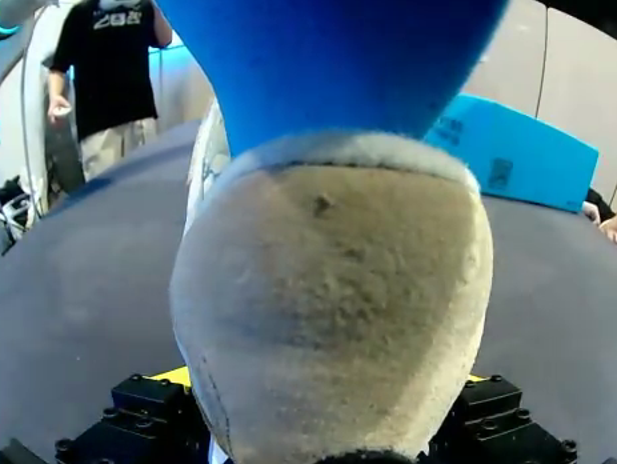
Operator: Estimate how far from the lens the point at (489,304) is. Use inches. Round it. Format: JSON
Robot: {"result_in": 7}
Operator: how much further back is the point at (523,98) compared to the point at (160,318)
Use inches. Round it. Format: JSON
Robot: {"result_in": 46}
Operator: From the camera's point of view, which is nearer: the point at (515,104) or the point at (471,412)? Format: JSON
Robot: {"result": "point at (471,412)"}
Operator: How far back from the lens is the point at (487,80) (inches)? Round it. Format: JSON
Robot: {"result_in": 55}
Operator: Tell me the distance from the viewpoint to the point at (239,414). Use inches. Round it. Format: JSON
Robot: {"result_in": 2}
